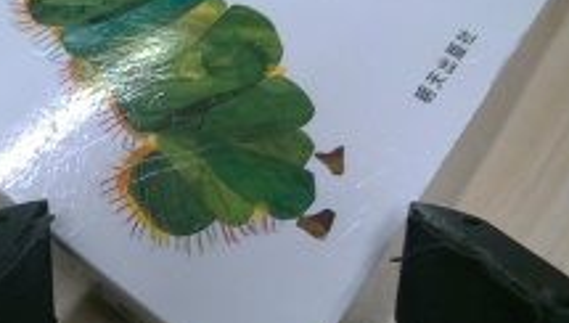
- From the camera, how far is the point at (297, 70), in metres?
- 0.118m
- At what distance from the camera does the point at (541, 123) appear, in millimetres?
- 160mm
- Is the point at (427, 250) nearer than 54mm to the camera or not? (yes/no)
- no
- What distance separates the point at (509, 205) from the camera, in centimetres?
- 14.5cm
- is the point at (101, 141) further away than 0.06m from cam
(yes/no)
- yes
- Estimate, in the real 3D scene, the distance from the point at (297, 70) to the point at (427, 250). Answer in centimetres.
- 4.5cm
